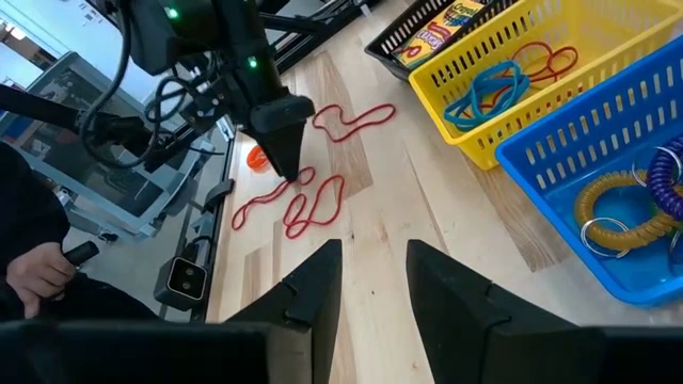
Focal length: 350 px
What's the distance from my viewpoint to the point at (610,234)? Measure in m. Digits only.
0.196

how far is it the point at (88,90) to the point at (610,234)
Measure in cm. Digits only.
179.3

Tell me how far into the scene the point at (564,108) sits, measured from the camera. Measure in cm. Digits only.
20.7

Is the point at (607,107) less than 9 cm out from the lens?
no

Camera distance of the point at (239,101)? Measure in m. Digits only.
0.346

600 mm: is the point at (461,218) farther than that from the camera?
no

